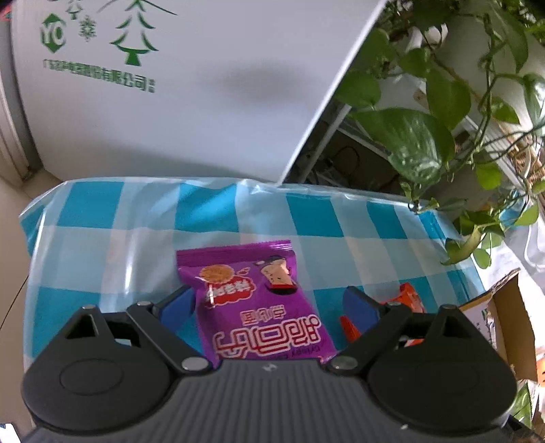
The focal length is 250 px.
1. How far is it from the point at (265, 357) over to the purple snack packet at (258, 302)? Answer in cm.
3.4
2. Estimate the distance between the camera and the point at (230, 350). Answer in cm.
12.4
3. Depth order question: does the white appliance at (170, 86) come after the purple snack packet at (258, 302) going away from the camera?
Yes.
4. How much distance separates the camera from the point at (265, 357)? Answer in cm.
12.5
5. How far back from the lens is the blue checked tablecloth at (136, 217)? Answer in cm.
18.7
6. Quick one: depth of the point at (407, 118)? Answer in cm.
12.5
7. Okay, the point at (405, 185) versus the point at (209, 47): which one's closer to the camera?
point at (209, 47)
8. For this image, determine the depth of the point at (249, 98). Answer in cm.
19.0
